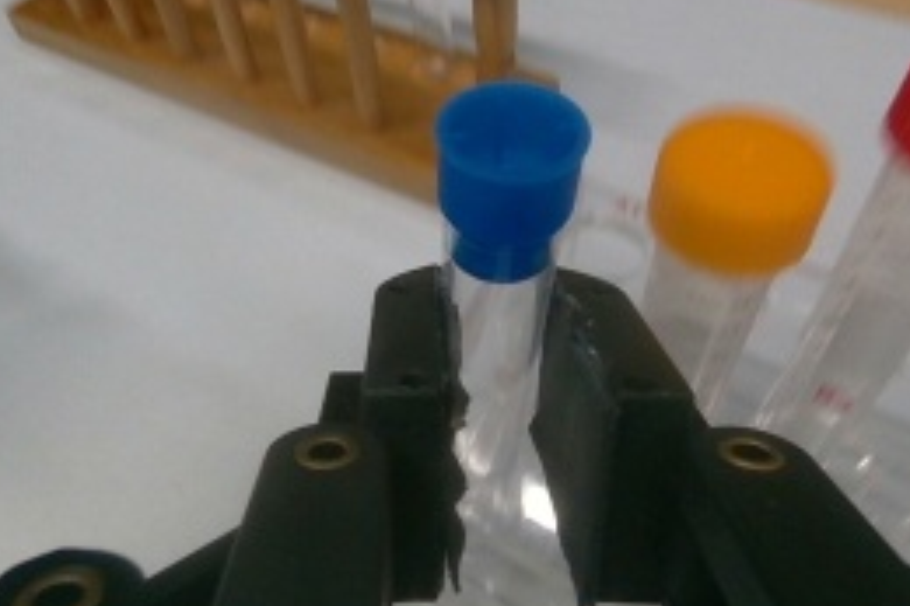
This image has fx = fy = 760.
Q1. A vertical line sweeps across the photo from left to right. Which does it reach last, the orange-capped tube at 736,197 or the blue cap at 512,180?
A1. the orange-capped tube

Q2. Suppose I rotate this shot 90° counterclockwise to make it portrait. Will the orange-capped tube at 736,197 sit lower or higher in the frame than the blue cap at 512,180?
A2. higher

